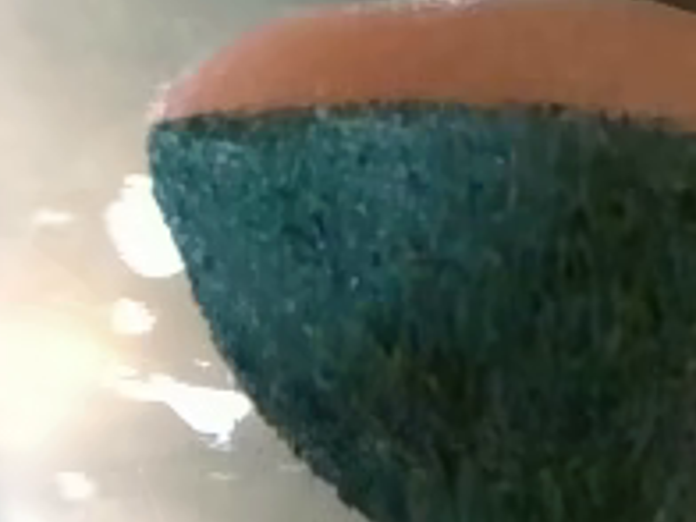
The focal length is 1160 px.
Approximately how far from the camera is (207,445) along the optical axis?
6.25 inches

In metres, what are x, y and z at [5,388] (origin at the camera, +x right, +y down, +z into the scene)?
(-0.043, 0.016, 0.160)

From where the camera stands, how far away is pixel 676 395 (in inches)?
2.65

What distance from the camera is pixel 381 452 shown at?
2.91 inches

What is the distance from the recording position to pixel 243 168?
7.1 cm

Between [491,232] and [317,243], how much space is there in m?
0.011

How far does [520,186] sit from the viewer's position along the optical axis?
0.064m

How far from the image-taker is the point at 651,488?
0.069 m

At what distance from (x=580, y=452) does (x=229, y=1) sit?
74mm

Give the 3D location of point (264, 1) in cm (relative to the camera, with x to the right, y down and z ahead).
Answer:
(-0.9, -2.8, 12.5)

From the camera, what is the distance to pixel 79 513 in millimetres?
169

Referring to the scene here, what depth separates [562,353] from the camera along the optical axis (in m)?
0.067

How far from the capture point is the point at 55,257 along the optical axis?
148mm

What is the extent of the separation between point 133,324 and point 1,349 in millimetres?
19

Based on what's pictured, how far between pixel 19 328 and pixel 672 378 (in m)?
0.106

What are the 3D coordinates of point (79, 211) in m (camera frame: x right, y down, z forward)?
(-0.031, -0.006, 0.144)
